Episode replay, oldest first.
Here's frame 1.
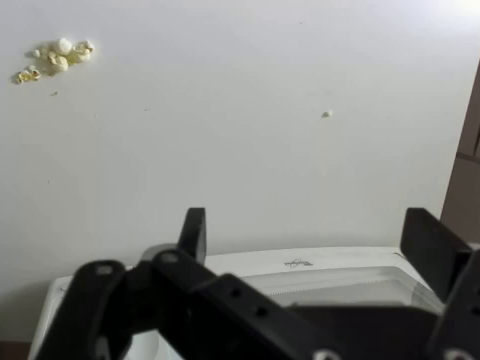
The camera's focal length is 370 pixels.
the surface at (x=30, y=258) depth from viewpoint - 0.443m.
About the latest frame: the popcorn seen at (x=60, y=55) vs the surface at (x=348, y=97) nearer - The popcorn seen at (x=60, y=55).
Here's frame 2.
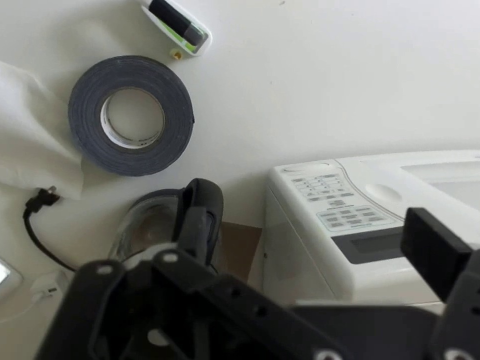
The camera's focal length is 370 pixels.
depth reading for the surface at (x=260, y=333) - 0.077m.
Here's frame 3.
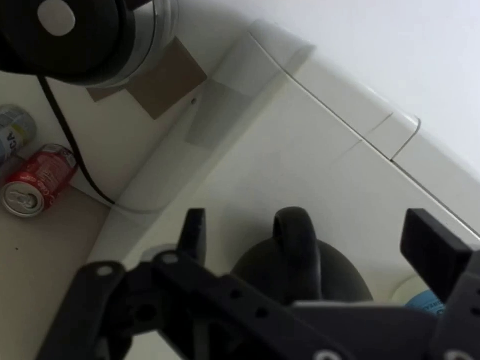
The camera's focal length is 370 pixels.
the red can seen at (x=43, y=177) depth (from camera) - 0.489m.
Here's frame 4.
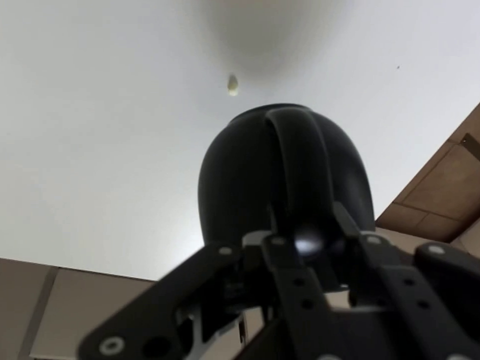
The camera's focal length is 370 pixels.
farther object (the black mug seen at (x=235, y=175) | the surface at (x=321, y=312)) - The black mug seen at (x=235, y=175).
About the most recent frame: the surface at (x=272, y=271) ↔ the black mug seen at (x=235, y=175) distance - 0.073m.
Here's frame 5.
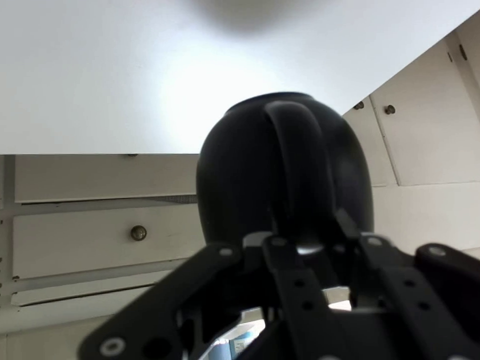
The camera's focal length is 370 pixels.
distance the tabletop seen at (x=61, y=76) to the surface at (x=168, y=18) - 0.081m.
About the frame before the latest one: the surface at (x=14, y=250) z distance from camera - 0.357m.
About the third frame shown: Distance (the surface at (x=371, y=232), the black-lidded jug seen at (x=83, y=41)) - 0.280m.
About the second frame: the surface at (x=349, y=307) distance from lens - 0.096m.
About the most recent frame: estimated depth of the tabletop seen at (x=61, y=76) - 0.225m.
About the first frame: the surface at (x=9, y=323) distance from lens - 0.459m.
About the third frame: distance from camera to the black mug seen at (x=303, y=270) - 0.208m.
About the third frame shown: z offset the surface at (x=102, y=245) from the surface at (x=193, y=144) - 0.102m.
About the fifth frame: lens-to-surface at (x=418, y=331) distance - 0.076m.
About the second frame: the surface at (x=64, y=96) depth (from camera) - 0.479m.
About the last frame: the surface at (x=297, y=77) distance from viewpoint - 0.275m.
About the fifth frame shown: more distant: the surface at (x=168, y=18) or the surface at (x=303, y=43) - The surface at (x=303, y=43).
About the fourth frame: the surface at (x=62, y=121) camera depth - 0.275m.
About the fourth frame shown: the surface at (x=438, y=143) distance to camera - 0.328m.
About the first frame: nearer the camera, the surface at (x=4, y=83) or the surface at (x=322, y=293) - The surface at (x=4, y=83).
